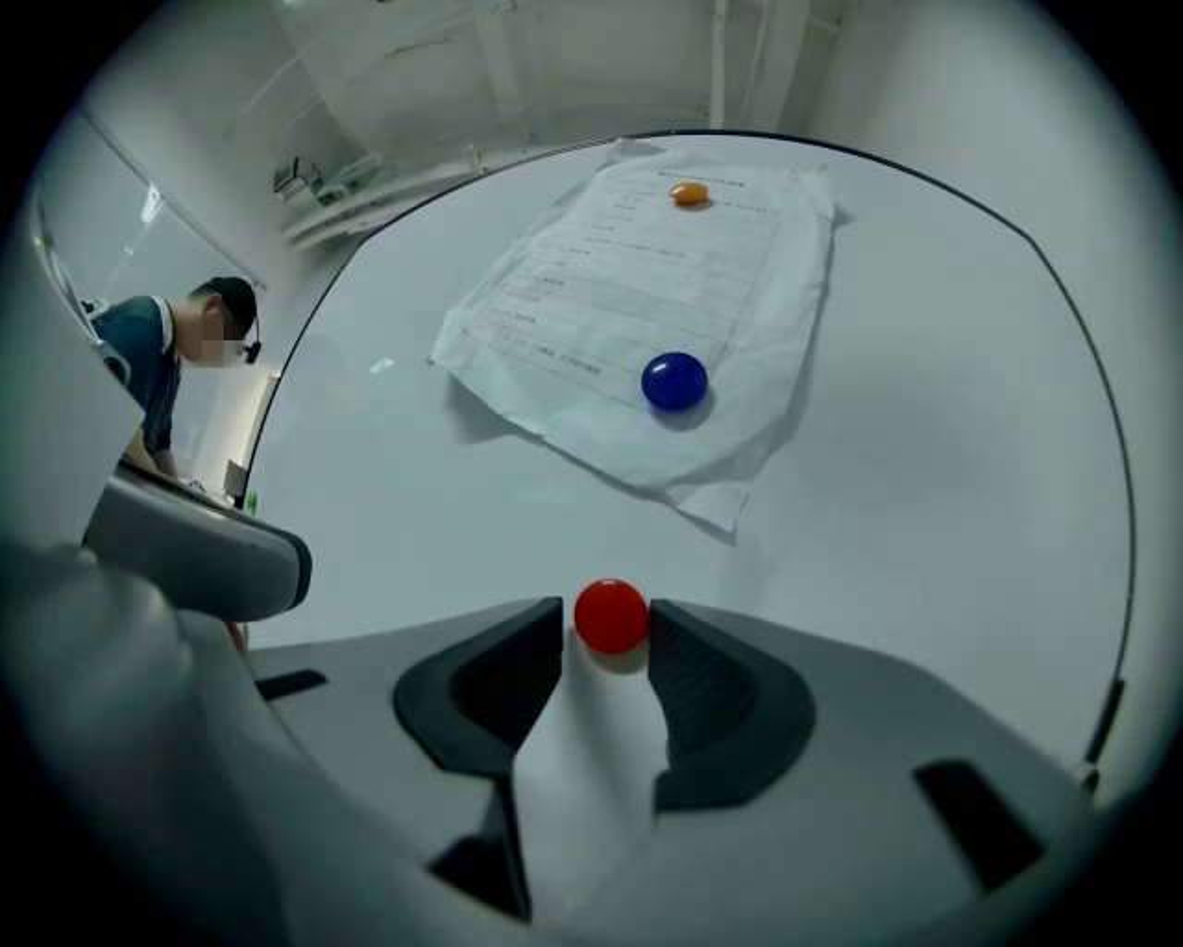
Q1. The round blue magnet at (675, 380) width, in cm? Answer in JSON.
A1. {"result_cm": 2.8}

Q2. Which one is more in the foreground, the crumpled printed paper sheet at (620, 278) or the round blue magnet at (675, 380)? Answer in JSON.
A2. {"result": "round blue magnet"}

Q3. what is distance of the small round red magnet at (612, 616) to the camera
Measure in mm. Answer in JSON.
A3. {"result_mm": 112}

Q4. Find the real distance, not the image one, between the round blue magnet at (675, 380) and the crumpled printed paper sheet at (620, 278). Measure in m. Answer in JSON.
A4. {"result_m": 0.086}

